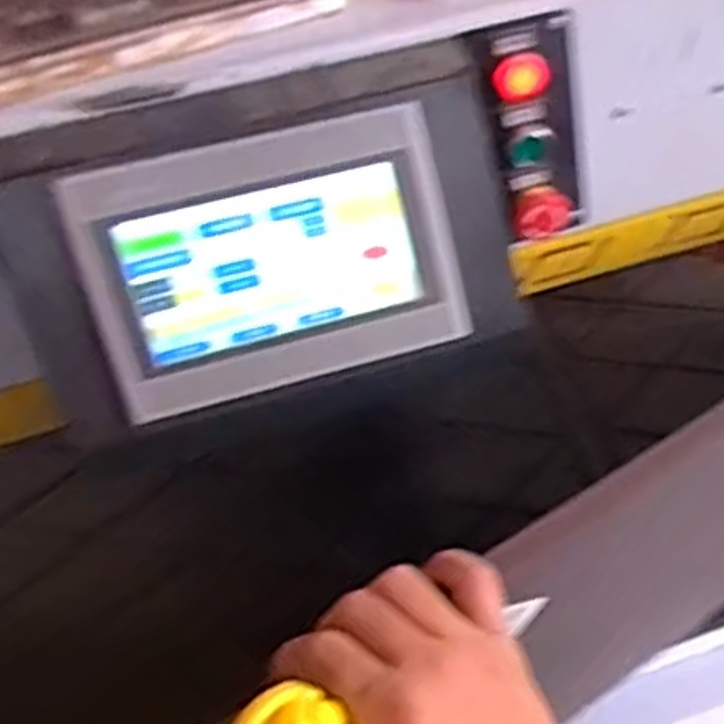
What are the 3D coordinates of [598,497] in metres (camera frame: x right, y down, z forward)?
(0.117, 0.066, 0.477)

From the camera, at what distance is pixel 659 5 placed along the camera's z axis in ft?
2.028

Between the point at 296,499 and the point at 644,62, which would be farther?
the point at 296,499

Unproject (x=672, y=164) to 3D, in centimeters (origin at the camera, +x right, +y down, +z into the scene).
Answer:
(23.2, -14.9, 70.2)

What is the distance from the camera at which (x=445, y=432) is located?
39.90 inches

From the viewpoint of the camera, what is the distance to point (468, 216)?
59.3cm

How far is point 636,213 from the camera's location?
0.725 meters

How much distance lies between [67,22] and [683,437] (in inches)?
16.99

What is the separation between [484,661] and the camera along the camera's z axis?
16.80 inches

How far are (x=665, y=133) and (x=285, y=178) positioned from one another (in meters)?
0.290

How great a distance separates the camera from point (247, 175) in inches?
22.72

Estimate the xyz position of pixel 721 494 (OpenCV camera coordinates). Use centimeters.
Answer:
(21.8, 8.1, 57.7)

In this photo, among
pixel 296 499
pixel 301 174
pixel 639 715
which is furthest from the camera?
pixel 296 499

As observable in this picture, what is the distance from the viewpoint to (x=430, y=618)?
1.433 ft

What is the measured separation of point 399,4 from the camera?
622mm

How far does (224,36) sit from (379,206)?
0.150m

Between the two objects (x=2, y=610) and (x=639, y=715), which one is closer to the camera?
(x=639, y=715)

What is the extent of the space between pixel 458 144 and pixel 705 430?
222 millimetres

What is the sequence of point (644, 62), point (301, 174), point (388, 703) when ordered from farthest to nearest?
1. point (644, 62)
2. point (301, 174)
3. point (388, 703)

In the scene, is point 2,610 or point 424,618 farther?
point 2,610

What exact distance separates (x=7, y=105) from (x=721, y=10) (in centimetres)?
45.5

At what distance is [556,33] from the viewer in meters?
0.616

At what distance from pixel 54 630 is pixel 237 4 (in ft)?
2.034
